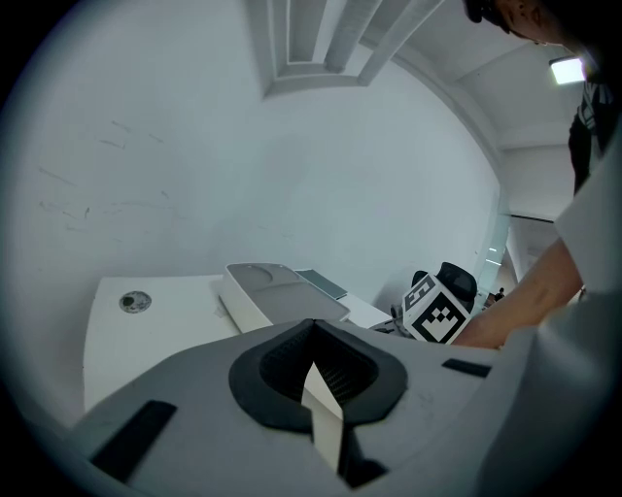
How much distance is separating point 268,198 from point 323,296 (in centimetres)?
57.9

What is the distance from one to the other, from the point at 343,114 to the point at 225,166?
709mm

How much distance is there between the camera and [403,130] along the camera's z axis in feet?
2.358

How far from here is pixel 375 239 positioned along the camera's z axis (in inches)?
33.36

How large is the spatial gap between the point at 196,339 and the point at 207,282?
0.193m

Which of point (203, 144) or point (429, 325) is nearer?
point (429, 325)

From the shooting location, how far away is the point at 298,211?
75.1 cm

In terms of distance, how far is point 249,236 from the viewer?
0.740 m

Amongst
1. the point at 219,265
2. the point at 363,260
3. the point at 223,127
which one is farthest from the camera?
the point at 363,260

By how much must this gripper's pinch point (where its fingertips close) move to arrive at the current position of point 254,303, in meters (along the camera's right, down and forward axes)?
(-0.105, 0.040, 0.119)

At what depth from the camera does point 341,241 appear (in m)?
0.819

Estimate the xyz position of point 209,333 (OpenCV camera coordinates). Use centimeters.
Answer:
(-18.3, 15.3, 21.0)

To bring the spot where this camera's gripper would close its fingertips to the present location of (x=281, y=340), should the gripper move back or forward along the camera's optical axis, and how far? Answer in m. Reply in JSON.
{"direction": "back", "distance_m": 0.041}

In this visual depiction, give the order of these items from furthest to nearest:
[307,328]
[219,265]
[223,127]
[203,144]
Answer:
[219,265]
[223,127]
[203,144]
[307,328]

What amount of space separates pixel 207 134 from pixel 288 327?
63.6cm

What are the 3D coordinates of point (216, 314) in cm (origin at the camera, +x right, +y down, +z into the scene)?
(-20.1, 13.9, 26.2)

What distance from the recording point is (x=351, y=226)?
2.652 feet

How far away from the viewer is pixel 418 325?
0.131 metres

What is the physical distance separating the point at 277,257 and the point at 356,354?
0.758 metres

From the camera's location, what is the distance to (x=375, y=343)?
0.211ft

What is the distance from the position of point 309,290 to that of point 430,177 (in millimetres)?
1138

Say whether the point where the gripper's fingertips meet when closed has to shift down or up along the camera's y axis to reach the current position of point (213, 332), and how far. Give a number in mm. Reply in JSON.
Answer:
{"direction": "down", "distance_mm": 101}

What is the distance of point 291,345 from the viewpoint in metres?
0.072

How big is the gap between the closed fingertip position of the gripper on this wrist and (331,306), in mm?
224

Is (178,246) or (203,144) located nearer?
(203,144)

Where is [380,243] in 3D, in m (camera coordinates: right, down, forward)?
(0.425, -0.031, 0.857)

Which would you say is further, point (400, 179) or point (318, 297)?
point (400, 179)
